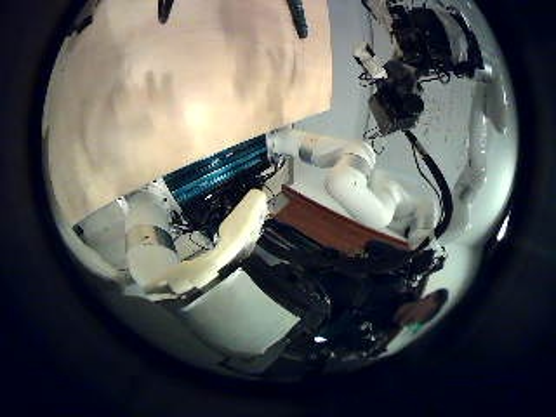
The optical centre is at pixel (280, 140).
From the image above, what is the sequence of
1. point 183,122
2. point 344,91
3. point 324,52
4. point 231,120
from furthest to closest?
1. point 344,91
2. point 324,52
3. point 231,120
4. point 183,122

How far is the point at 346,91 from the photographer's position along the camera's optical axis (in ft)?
3.22

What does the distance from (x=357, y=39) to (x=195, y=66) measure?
111.4 centimetres

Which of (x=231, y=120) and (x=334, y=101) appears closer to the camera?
(x=231, y=120)

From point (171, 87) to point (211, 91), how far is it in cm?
8.0

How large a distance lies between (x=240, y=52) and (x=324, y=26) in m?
0.49

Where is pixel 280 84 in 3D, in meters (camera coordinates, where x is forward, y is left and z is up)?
(0.374, -0.002, 0.168)

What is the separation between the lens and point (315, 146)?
0.36 meters

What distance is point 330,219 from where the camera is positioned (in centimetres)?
126.7

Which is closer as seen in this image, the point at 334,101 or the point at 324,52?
the point at 324,52

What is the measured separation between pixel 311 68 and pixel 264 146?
0.35 meters

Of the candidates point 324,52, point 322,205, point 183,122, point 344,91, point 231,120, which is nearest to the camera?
point 183,122

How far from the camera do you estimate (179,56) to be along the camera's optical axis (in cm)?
17.1

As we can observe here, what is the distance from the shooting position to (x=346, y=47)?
82.3 cm

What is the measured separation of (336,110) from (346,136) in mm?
257

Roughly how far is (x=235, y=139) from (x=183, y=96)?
0.15m

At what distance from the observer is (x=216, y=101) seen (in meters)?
0.25

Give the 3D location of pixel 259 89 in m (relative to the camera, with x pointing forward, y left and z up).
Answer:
(0.325, 0.052, 0.132)

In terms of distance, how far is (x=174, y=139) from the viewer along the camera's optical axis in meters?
0.21

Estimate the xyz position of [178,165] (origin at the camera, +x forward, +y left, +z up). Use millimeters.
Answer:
(220, 205, -51)

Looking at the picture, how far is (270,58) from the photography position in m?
0.32

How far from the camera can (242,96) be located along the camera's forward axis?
0.29 metres

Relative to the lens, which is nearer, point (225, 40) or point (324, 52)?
point (225, 40)
